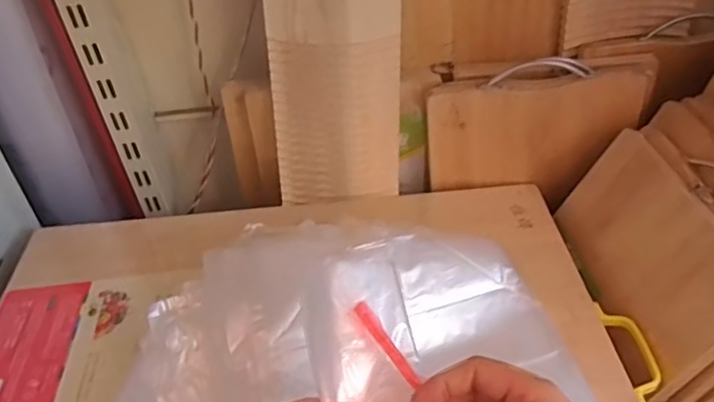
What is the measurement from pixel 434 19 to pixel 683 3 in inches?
12.34

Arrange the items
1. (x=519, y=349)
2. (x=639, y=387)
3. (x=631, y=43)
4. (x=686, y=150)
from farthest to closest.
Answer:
(x=631, y=43) → (x=686, y=150) → (x=639, y=387) → (x=519, y=349)

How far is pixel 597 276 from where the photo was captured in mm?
697

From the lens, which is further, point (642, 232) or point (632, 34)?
point (632, 34)

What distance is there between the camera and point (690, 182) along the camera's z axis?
0.624 m

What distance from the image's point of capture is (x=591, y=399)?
0.487 metres

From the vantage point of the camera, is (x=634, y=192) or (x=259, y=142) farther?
(x=259, y=142)

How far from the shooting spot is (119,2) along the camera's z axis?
0.748m

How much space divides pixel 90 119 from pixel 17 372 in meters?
0.315

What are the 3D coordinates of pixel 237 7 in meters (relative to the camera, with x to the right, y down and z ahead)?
(-0.155, -0.251, 0.750)

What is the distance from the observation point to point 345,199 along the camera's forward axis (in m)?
0.803

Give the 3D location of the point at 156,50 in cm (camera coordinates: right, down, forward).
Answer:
(-27.6, -20.9, 80.6)

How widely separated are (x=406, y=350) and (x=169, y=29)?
58.9 cm

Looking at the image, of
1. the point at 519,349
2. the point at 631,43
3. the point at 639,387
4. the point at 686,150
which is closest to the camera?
the point at 519,349

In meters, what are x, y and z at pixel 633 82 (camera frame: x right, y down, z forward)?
(0.325, -0.141, 0.694)

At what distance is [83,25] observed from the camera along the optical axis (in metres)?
0.684

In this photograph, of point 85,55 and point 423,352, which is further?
point 85,55

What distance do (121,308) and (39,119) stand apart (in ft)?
0.925

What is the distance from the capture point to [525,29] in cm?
75.7

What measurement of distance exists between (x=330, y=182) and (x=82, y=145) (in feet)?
1.126

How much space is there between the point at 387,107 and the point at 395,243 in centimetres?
23.3

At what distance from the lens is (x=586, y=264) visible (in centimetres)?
71.4

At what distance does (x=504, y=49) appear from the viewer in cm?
77.6
